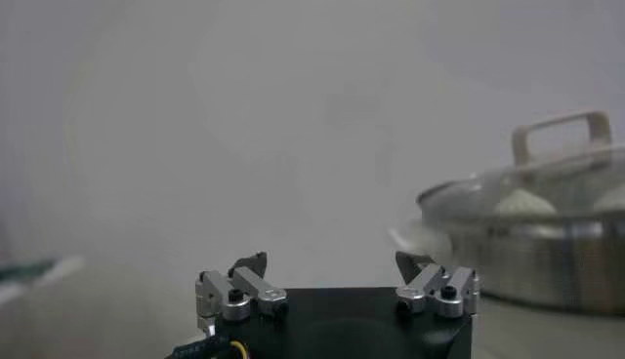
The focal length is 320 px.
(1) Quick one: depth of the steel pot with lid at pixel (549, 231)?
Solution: 8.6 in
